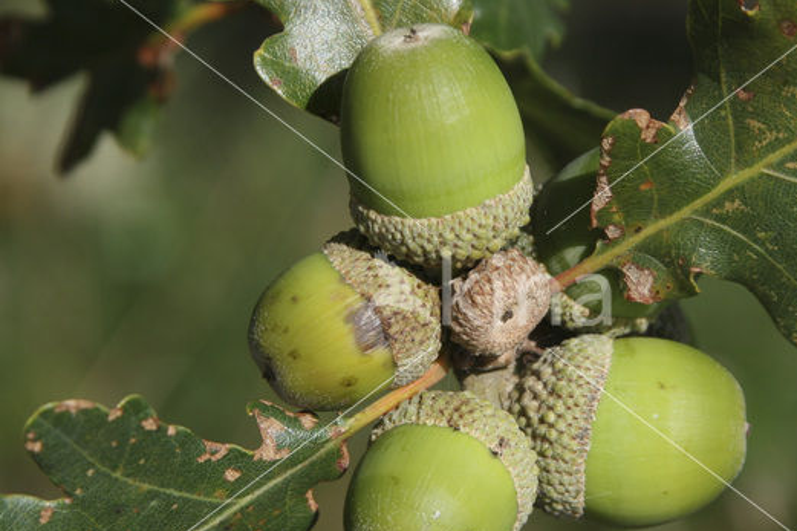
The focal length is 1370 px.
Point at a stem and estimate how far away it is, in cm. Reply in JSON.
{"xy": [392, 400], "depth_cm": 14.4}
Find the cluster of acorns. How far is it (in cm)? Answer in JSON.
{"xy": [497, 337], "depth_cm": 14.0}
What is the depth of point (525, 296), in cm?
14.0
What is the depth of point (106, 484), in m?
0.14
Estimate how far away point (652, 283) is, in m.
0.14
